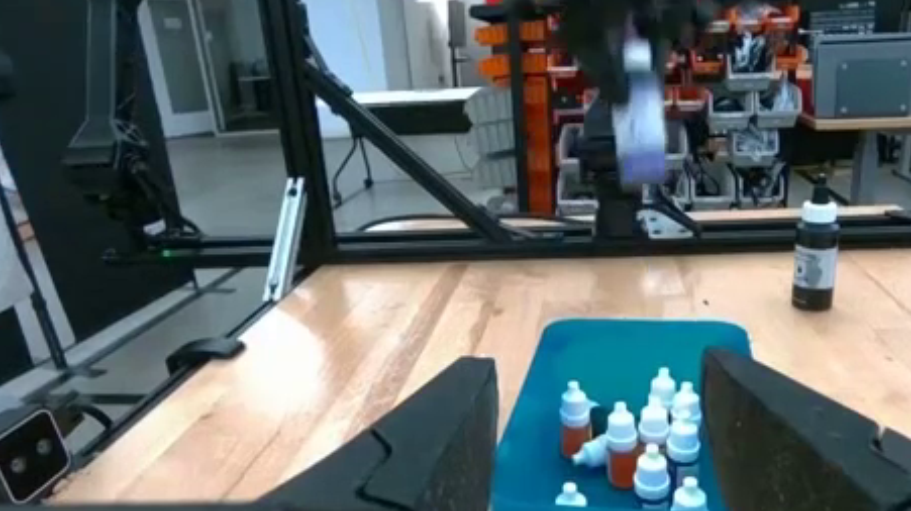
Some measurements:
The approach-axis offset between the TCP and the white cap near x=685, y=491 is 18 centimeters.
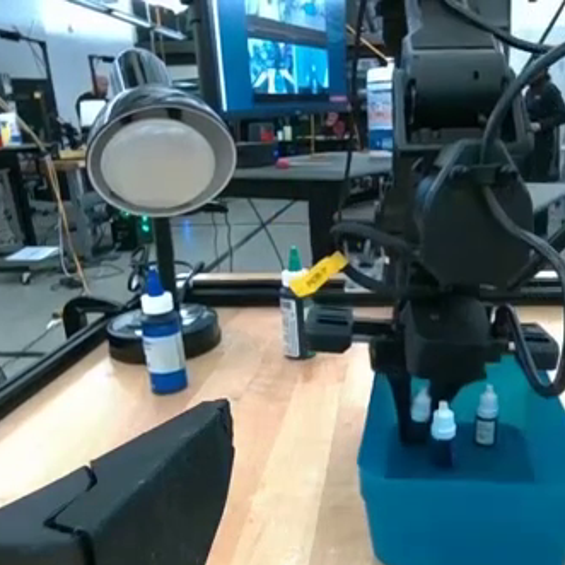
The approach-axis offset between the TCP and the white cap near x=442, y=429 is 23 centimeters.
